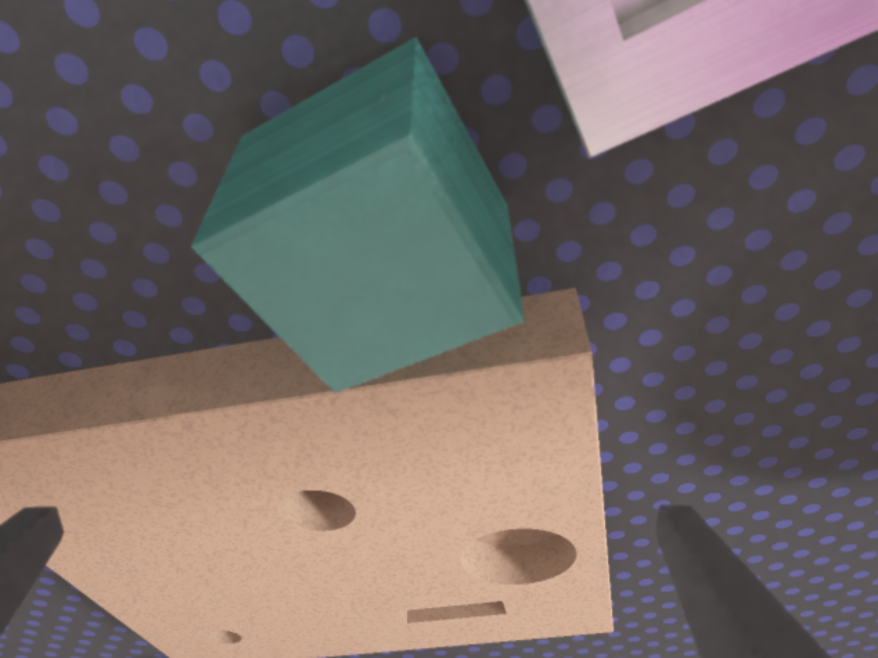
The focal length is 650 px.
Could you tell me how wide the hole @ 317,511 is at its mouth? 21 mm
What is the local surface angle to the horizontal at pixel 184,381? 90°
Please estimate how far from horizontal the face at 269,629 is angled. 0°
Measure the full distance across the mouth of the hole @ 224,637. 12 mm
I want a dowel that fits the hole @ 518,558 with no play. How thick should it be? 35 mm
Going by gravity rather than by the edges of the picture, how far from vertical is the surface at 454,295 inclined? 90°
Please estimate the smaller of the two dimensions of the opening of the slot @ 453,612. 10 mm
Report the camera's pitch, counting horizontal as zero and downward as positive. 47°
